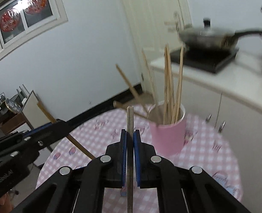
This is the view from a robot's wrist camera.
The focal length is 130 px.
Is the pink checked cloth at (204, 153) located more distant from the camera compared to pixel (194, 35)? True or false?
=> false
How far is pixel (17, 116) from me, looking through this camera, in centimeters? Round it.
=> 75
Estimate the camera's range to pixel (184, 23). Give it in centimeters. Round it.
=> 79
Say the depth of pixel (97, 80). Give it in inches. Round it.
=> 64
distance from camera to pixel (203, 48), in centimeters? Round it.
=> 46
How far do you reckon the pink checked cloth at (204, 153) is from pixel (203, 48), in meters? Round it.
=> 0.42
